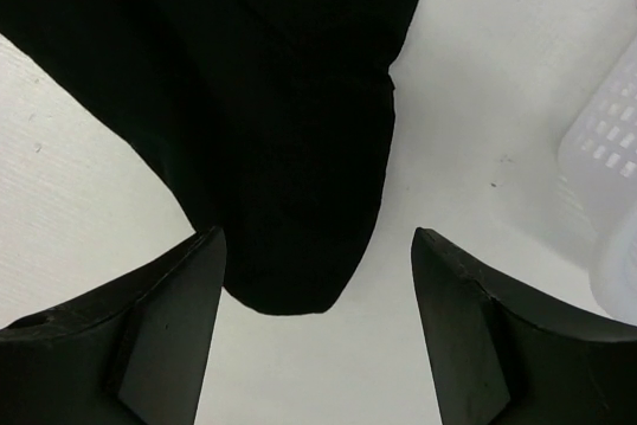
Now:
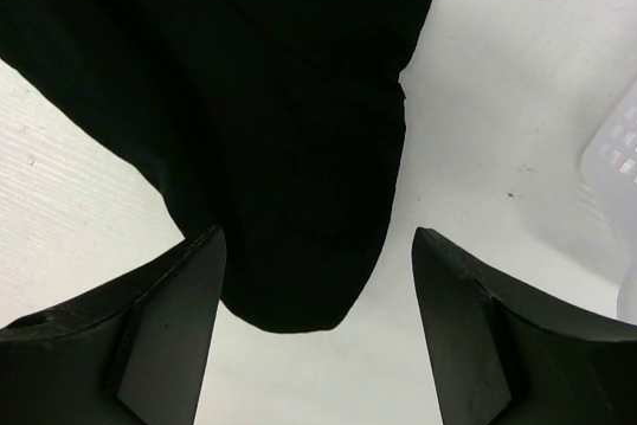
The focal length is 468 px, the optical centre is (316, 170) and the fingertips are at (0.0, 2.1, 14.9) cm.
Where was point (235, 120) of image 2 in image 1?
[235, 108]
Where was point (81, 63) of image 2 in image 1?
[91, 52]
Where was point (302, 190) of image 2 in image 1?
[297, 176]
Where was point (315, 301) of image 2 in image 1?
[308, 284]
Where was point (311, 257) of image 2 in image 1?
[305, 241]
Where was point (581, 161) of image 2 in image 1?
[559, 152]
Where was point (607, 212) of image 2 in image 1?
[583, 201]
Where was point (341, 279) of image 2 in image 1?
[333, 264]
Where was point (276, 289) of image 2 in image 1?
[271, 271]
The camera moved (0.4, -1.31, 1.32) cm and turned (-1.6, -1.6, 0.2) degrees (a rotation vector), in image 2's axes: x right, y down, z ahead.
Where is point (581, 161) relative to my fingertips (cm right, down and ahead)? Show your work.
Match in image 1: (559, 152)
Lens distortion: small
Corrected for the turn = (559, 152) rotated by (1.6, 1.6, -0.2) degrees = (576, 138)
Parallax in y = 138 - 161 = -23 px
Pixels from centre = 138 - 170 = -32 px
Depth = (focal length × move down - pixels from centre × move ahead) / parallax = (468 × (-1.31) - (-32) × 1.32) / (-23) = (-613.08 - (-42.24)) / (-23) = -570.84 / (-23) = 24.8 cm
Right of the camera ≈ 14.2 cm
Down from the camera ≈ -0.5 cm
From the fingertips = (right, down, depth) - fingertips = (14.2, -0.5, 24.8) - (0.0, 2.1, 14.9) = (14.2, -2.6, 9.9) cm
Would closing now pinch that exact spot? no
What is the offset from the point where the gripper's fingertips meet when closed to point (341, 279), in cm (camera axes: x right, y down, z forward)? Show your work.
Match in image 1: (333, 264)
Lens distortion: small
Corrected for the turn = (333, 264) rotated by (1.6, 1.6, -0.2) degrees = (346, 251)
Parallax in y = 251 - 279 = -28 px
Pixels from centre = 251 - 170 = 81 px
Depth = (focal length × move down - pixels from centre × move ahead) / parallax = (468 × (-1.31) - 81 × 1.32) / (-28) = (-613.08 - 106.92) / (-28) = -720 / (-28) = 25.7 cm
Right of the camera = (x - centre x) × depth / focal length = (341 - 316) × 25.7 / 468 = 1.4 cm
Down from the camera = (y - centre y) × depth / focal length = (279 - 170) × 25.7 / 468 = 6.0 cm
From the fingertips = (right, down, depth) - fingertips = (1.4, 6.0, 25.7) - (0.0, 2.1, 14.9) = (1.4, 3.9, 10.8) cm
Would closing now pinch that exact spot? no
